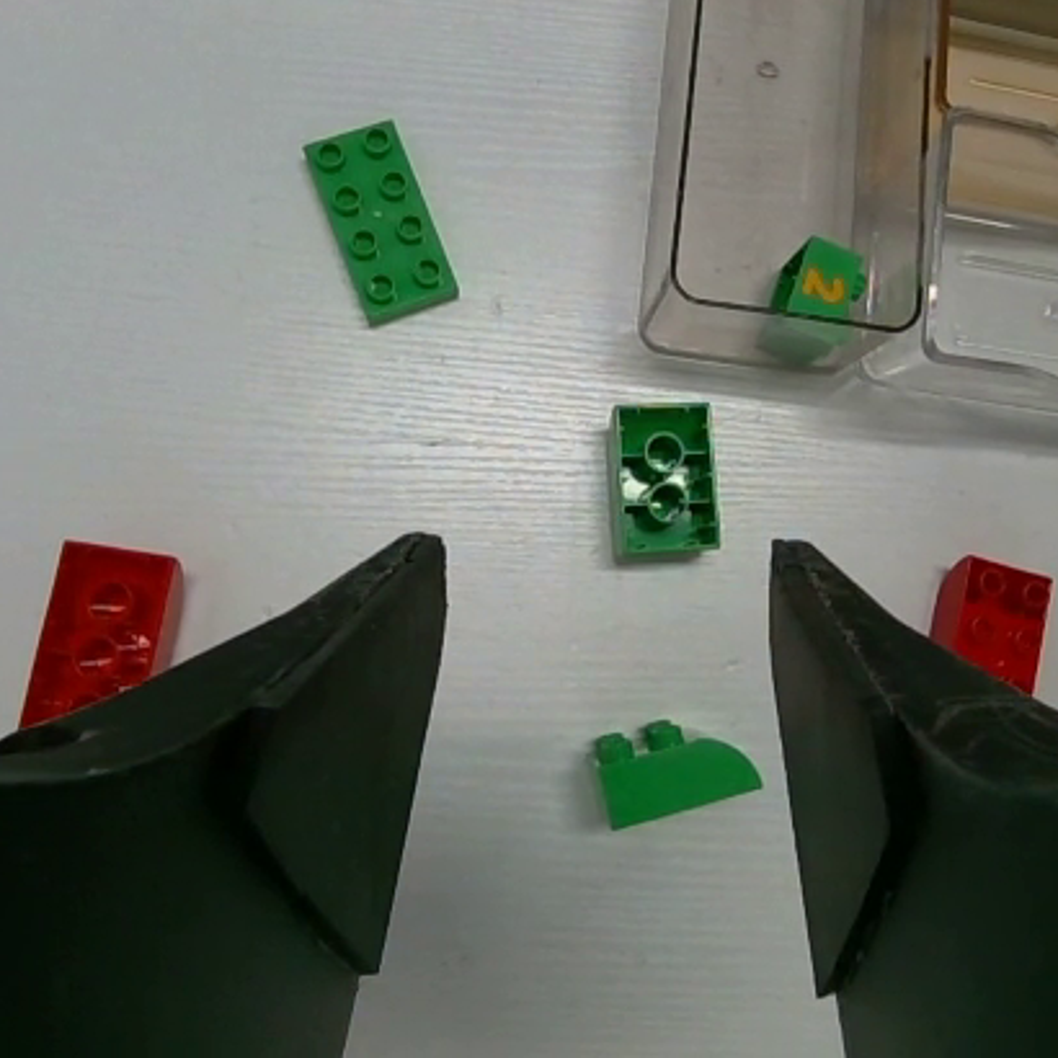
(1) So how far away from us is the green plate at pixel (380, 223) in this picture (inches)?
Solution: Roughly 13.2 in.
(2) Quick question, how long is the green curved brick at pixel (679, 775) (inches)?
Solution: 1.6 in.
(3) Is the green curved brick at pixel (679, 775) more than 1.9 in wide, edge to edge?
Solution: No.
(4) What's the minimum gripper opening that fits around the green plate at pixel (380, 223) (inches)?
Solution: About 1.2 in.
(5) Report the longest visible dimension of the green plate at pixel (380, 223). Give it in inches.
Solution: around 2.6 in
